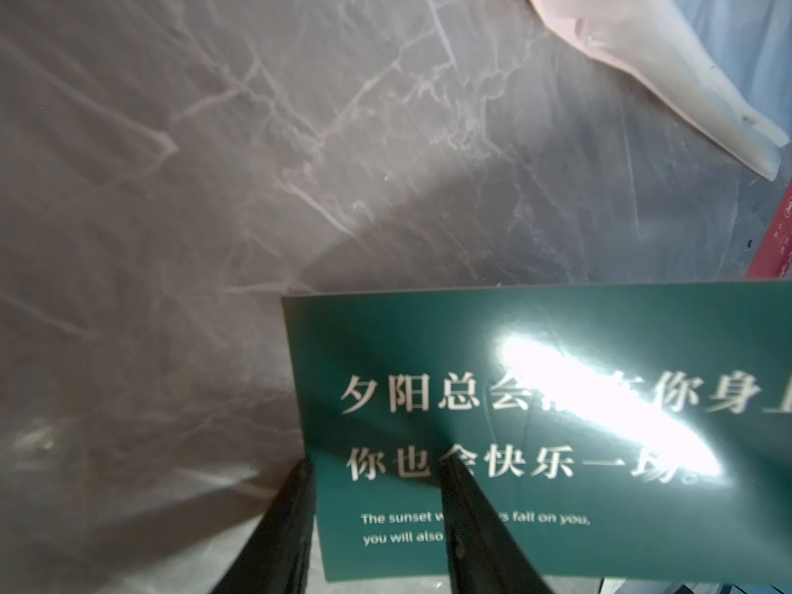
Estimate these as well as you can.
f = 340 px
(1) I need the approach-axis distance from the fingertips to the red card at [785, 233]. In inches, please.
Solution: About 7.5 in along the axis.
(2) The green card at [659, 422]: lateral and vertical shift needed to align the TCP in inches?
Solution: Needs 2.8 in to the right and 0.8 in up to point at the green card at [659, 422].
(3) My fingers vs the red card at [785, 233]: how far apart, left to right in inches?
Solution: Best guess: 12.4 in to the right.
